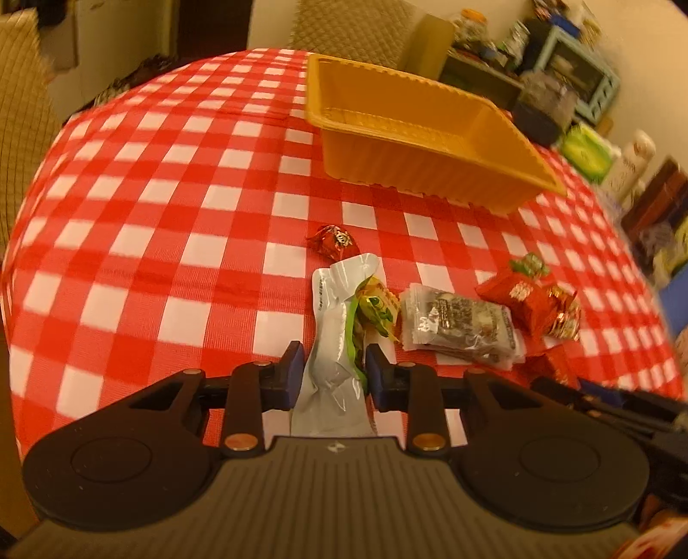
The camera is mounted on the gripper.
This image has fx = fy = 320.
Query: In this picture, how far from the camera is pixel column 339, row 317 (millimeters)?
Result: About 152 millimeters.
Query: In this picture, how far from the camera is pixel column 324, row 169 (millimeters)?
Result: About 287 millimeters.
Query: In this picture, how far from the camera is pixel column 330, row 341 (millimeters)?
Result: About 142 millimeters.
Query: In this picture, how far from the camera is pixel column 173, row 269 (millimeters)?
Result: About 187 millimeters.
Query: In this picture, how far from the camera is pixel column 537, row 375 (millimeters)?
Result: About 181 millimeters.
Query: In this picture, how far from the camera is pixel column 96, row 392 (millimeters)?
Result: About 128 millimeters.
